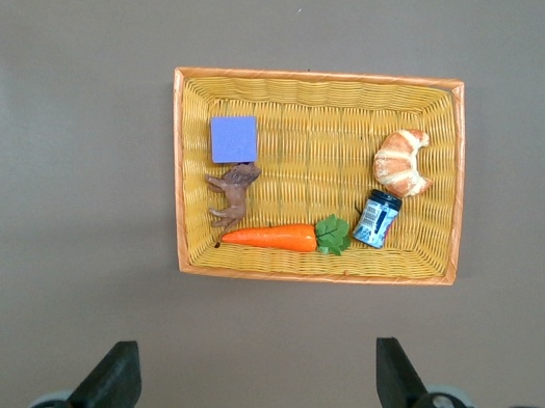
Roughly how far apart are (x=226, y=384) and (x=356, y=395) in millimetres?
209

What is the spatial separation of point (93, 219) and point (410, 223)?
0.486 metres

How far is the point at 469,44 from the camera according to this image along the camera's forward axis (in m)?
0.579

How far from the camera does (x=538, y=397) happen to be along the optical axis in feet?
2.074

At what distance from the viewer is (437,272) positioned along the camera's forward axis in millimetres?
569

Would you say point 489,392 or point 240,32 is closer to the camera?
point 240,32

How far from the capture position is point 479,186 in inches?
23.65

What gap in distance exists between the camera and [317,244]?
0.595 metres

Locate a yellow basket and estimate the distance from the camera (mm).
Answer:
(315, 78), 521 mm

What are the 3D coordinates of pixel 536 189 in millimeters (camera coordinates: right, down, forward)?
(404, -22, 598)

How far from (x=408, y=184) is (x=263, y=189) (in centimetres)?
21.0

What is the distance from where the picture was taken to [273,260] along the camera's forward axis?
0.586 metres

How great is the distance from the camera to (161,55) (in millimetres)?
597

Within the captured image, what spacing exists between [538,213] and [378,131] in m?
0.281

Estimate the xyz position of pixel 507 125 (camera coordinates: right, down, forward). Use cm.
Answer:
(35.4, -11.9, 59.0)

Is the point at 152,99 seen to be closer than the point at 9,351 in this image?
Yes

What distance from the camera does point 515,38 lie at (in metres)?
0.576
